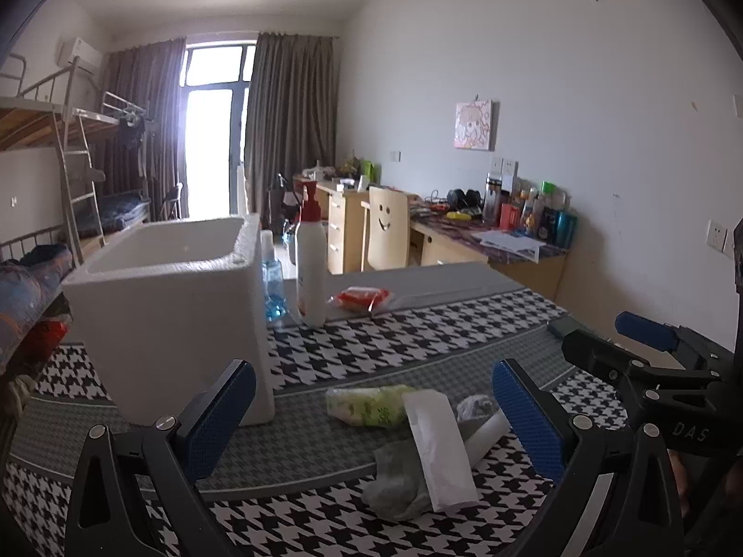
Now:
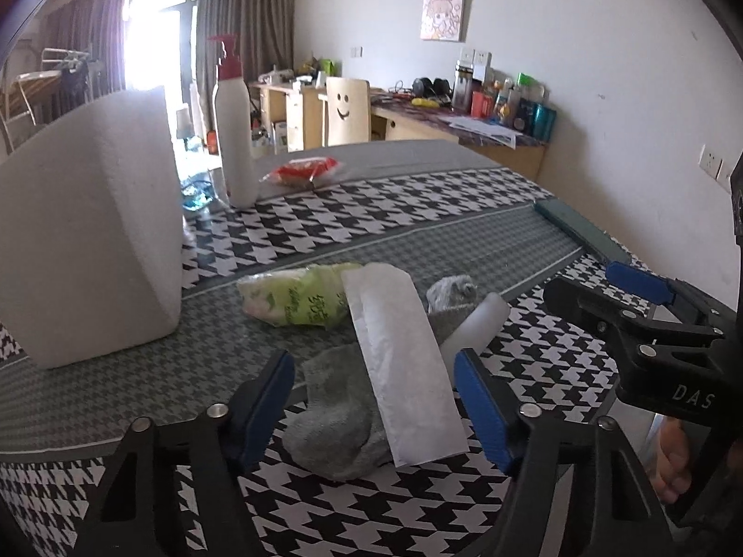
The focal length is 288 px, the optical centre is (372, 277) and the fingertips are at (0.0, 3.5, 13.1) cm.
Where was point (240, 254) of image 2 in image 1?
[317, 368]
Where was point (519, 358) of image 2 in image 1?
[519, 450]
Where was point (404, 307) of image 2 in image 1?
[443, 418]
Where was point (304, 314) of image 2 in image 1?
[375, 419]
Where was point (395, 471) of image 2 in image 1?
[431, 518]
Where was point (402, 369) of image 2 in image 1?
[442, 453]
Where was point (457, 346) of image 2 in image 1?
[476, 442]
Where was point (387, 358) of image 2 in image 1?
[433, 448]
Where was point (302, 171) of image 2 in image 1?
[361, 300]
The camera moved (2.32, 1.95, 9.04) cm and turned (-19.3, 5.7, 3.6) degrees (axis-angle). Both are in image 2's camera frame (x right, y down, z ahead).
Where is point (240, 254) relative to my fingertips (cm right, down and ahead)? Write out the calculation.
Match in image 1: (317, 368)
Lens distortion: too large to triangulate
Depth by eye ~ 22.5 cm
Right of the camera ~ -11.2 cm
Down from the camera ~ -1.9 cm
Offset = (right, down, depth) - fingertips = (-11.2, -1.9, 22.5) - (0.0, 3.5, 13.1) = (-11.2, -5.4, 9.4) cm
If I closed now, would that point be between the fingertips? no
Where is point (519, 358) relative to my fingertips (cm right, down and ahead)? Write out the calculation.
Match in image 1: (519, 450)
Lens distortion: too large to triangulate
Depth by eye ~ 16.9 cm
Right of the camera ~ 9.8 cm
Down from the camera ~ 5.4 cm
Offset = (right, down, depth) - fingertips = (9.8, 5.4, 16.9) - (0.0, 3.5, 13.1) = (9.8, 1.9, 3.8) cm
If I closed now, would that point be between the fingertips? no
